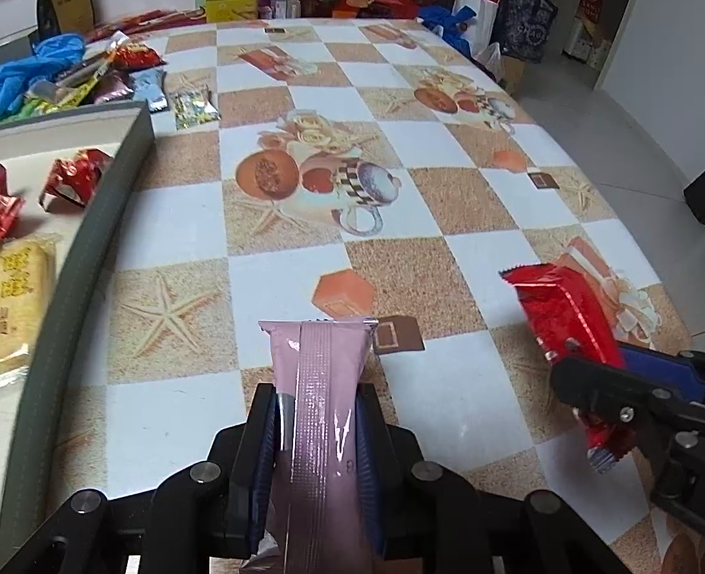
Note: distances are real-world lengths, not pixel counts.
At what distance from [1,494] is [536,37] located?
187.1 centimetres

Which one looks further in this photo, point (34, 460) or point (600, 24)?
point (600, 24)

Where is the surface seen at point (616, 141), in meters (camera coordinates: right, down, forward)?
(1.500, -0.809, 1.759)

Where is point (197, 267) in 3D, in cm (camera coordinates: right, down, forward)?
(-8.0, -1.0, 19.3)

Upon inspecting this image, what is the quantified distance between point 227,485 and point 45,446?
10.9 centimetres

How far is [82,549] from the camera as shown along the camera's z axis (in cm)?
4.6

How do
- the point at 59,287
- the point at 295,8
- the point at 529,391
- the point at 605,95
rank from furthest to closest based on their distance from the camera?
the point at 605,95, the point at 295,8, the point at 529,391, the point at 59,287

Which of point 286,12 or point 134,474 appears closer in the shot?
point 134,474

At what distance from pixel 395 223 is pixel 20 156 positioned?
0.305 metres

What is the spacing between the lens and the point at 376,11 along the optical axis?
0.805m

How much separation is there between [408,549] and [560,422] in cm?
14.2

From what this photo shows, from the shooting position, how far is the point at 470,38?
1.283m

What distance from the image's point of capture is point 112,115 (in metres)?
0.228

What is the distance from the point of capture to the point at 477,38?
50.22 inches

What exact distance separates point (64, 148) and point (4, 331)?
17.9cm

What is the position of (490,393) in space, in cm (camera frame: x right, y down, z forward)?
(6.6, 5.0, 17.7)

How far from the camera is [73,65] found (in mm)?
319

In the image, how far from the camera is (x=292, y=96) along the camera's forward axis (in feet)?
1.017

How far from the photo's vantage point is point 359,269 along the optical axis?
207mm

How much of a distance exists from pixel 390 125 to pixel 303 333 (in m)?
0.236

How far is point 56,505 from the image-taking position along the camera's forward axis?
4.33 inches

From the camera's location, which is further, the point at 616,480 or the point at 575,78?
the point at 575,78

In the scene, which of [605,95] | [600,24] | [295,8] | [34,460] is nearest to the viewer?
[34,460]
